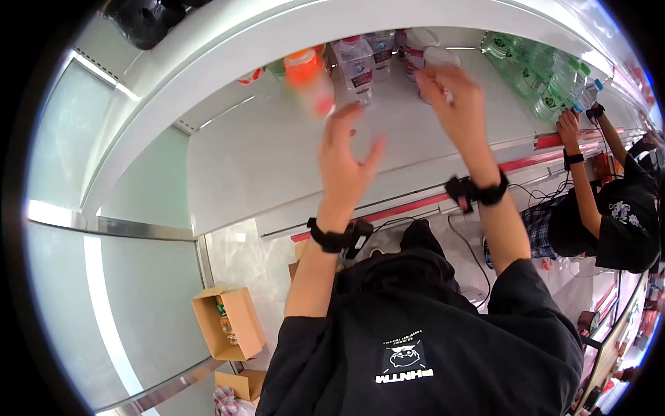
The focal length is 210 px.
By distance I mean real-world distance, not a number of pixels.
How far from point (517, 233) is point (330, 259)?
0.322m

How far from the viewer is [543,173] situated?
1.263 meters

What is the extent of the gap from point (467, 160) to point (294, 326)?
0.377 metres

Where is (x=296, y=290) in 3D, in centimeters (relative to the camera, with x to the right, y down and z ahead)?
(-9.3, 12.8, 33.8)

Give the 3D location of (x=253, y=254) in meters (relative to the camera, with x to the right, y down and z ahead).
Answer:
(-0.822, 0.337, 1.643)

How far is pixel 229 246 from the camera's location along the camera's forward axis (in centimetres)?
170.8

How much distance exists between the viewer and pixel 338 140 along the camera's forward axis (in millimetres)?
259

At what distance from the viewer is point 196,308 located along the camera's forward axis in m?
1.252

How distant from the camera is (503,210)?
27.0cm

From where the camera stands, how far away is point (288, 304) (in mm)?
340

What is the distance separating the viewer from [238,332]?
46.33 inches

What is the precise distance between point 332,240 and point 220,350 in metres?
1.901

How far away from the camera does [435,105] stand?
227mm

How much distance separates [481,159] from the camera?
0.237 m

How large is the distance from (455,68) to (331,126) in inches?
7.42

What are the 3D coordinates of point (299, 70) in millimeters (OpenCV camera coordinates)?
(-91, -257, 307)

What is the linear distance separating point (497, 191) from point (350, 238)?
0.782 feet
